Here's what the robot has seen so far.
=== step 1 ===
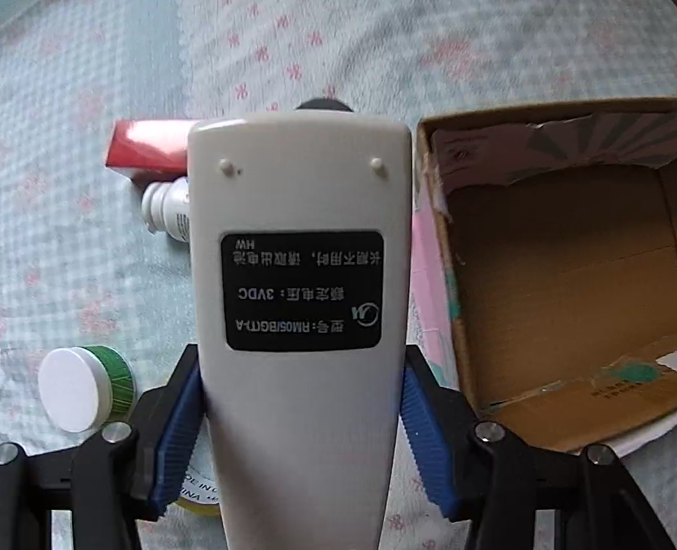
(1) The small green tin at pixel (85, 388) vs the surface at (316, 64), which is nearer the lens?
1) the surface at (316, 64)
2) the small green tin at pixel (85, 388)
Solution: 2
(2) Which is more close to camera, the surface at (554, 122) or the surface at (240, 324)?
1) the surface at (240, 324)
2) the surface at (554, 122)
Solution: 1
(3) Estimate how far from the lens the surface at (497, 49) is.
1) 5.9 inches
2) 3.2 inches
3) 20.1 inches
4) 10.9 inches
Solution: 4
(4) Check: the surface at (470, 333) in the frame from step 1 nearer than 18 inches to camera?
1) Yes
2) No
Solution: 1
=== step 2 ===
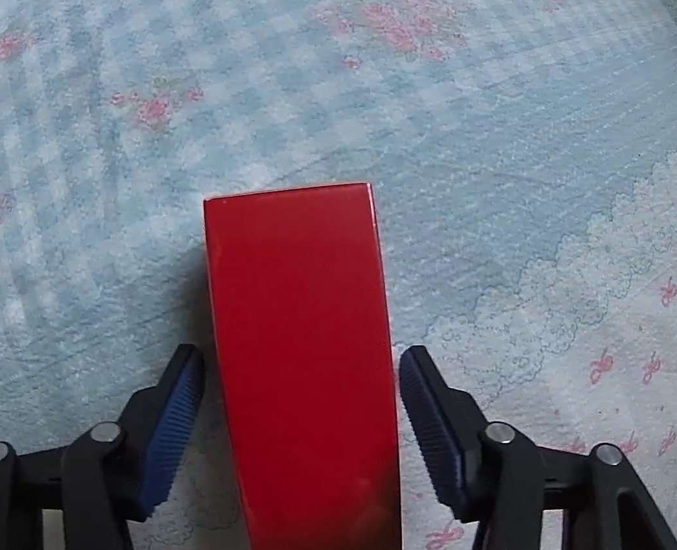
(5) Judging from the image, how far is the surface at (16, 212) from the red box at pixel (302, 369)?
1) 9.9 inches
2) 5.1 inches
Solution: 2
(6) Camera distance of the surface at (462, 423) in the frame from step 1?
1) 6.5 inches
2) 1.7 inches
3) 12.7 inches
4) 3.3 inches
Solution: 4
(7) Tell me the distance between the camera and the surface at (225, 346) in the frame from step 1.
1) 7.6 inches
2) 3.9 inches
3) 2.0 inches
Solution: 2
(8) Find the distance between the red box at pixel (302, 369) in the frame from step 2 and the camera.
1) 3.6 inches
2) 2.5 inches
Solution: 1
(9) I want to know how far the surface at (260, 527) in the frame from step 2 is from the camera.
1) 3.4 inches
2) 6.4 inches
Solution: 1
